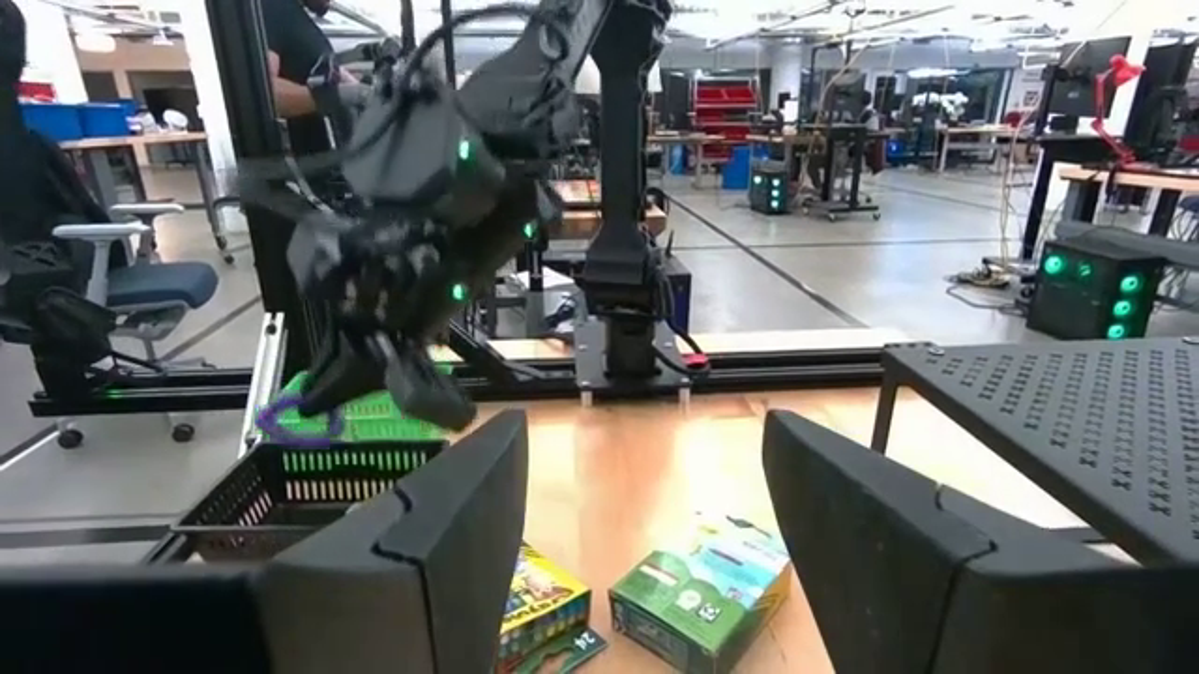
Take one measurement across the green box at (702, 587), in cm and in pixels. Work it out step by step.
Actual span ~ 7.5 cm
Endpoints: (655, 552), (758, 630)
Apparent span = sqrt((758 - 655)**2 + (630 - 552)**2) = 129 px
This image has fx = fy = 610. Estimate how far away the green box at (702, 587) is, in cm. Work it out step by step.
Depth = focal length * actual span / apparent span = 610 * 7.5 / 129 = 35.5 cm
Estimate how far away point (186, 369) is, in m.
0.691
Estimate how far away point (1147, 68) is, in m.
2.868
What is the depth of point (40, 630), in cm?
3.3
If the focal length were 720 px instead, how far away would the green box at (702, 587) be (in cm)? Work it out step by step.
Depth = focal length * actual span / apparent span = 720 * 7.5 / 129 = 41.9 cm
